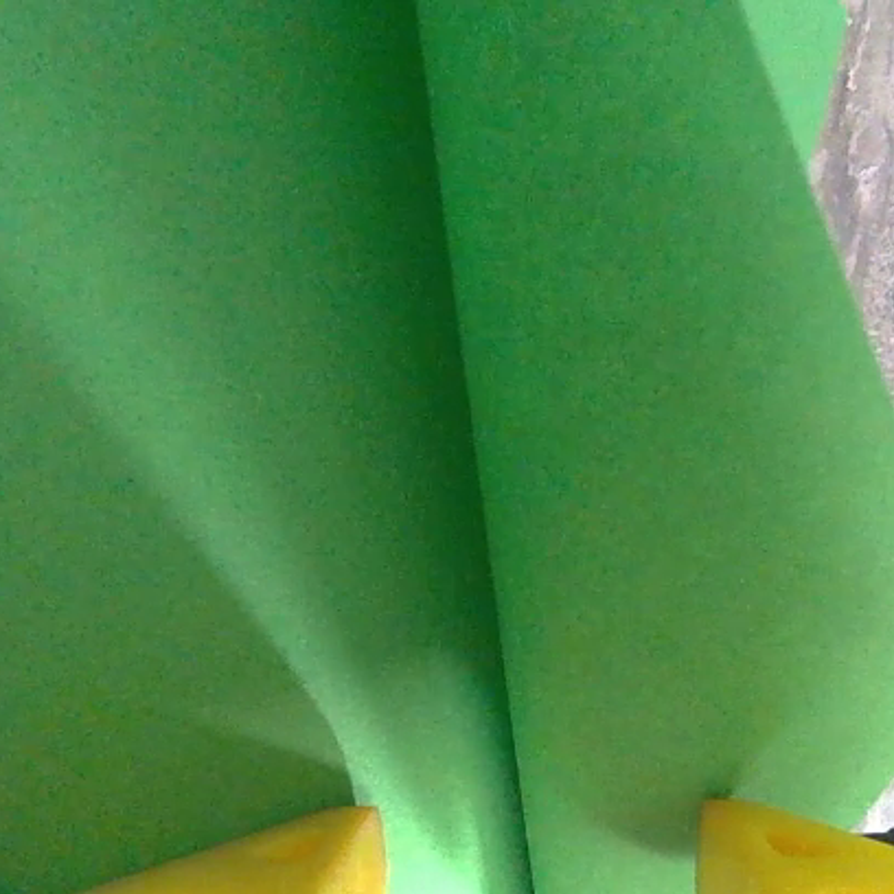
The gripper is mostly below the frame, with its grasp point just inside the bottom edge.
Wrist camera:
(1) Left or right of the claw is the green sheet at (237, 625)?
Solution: left
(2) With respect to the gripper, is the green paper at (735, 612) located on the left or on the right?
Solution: right
